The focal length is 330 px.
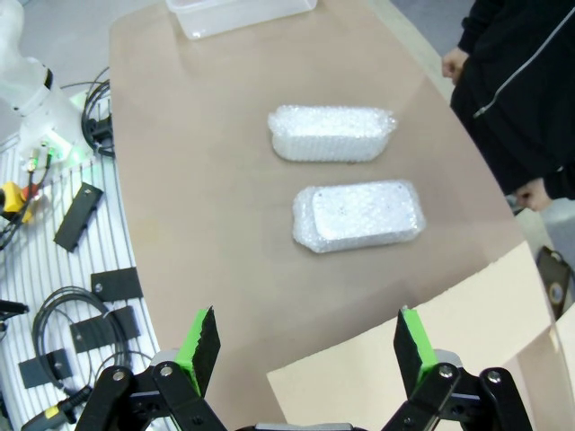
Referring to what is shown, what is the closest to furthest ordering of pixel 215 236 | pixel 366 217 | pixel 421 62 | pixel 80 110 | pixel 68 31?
pixel 366 217
pixel 215 236
pixel 80 110
pixel 421 62
pixel 68 31

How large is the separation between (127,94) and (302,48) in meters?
0.35

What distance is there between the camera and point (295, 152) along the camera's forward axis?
0.46 metres

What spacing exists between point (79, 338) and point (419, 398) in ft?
2.12

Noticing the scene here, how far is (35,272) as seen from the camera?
22.52 inches

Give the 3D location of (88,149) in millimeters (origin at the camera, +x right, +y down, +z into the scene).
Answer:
(-464, -172, 645)

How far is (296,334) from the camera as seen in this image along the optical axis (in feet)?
1.35

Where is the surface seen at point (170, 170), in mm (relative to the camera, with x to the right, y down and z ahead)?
(-185, -84, 484)

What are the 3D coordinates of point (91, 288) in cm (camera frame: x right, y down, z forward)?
(-39.6, 13.2, 56.4)

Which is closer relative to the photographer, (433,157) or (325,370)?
(325,370)

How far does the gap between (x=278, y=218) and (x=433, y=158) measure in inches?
10.96

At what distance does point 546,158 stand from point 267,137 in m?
0.55

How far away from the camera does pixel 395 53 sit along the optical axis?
579mm

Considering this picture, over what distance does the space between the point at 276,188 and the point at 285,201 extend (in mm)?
25

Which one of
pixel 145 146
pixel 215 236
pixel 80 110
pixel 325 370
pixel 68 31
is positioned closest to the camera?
pixel 325 370

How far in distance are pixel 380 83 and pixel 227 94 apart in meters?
0.28

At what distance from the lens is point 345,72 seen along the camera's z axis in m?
0.55

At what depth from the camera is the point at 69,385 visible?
0.48 m

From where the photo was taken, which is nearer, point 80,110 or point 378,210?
point 378,210

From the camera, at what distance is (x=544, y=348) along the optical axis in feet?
1.06

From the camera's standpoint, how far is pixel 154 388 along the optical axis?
0.09 metres

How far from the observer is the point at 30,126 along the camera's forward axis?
1.744 feet

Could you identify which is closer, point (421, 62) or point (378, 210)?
point (378, 210)
